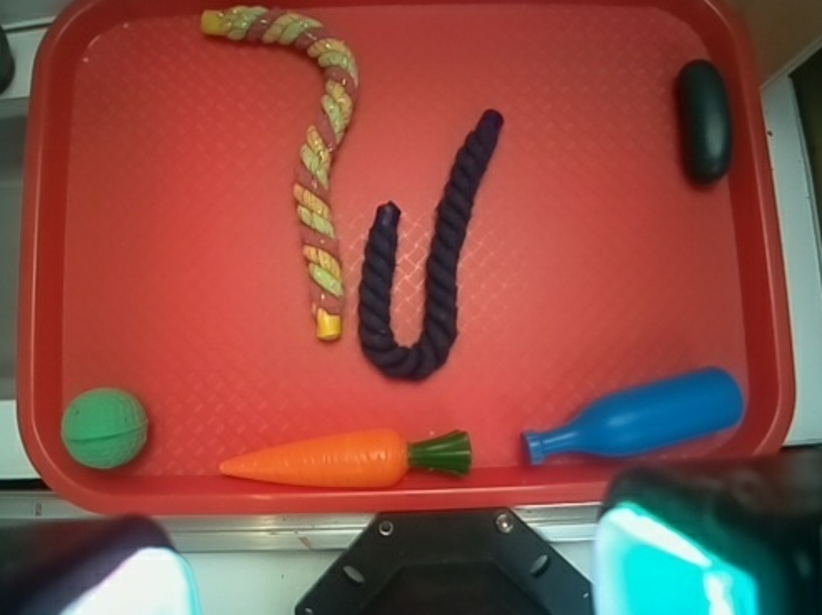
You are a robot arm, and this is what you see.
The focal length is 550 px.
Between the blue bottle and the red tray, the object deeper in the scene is the red tray.
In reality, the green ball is 4.3cm wide.
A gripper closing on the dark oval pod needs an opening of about 2.7cm.
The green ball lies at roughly 27.3cm from the camera.
